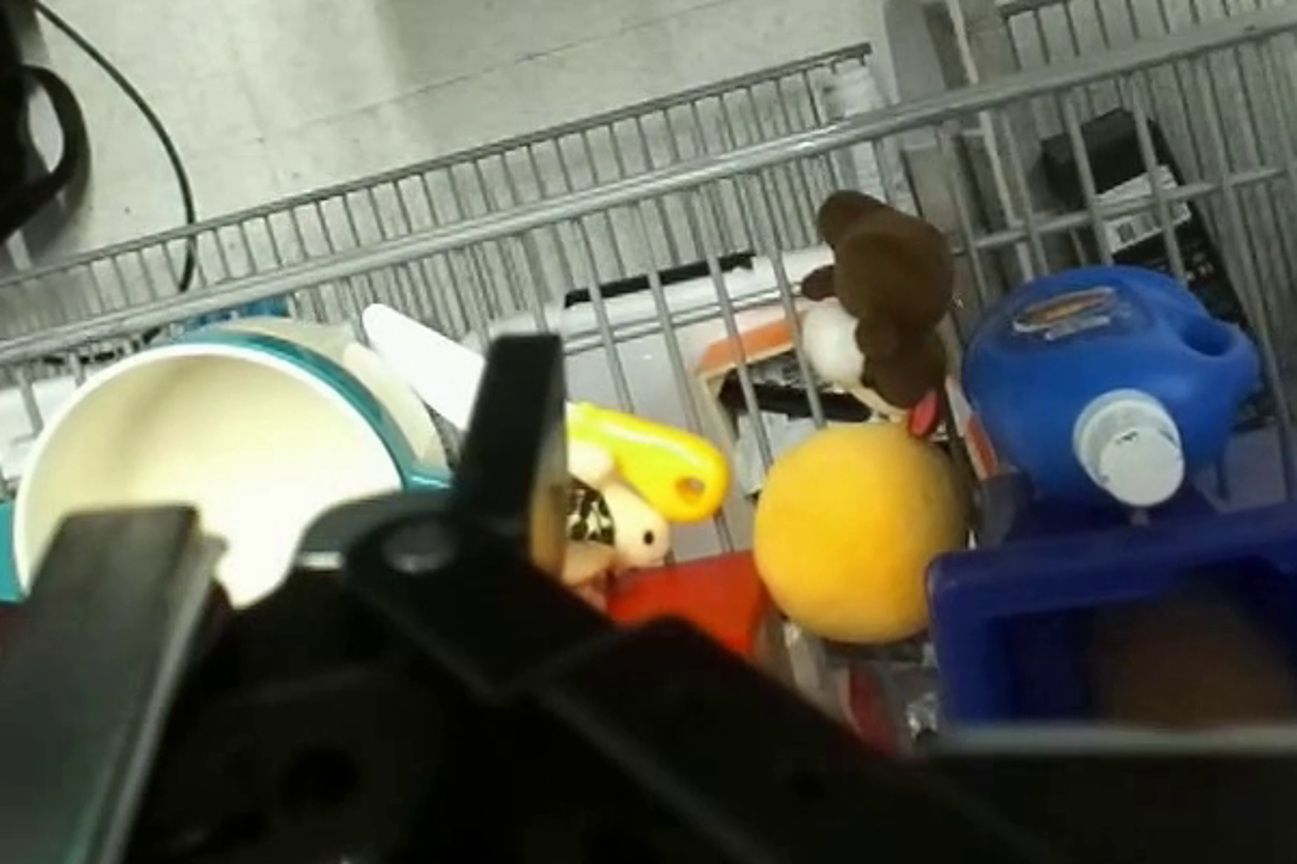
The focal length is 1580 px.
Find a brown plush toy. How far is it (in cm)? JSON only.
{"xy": [880, 296], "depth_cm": 46.5}
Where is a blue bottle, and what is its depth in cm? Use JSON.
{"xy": [1110, 378], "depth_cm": 40.3}
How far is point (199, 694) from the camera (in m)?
0.104
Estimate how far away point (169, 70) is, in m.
1.261
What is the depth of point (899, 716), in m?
0.476
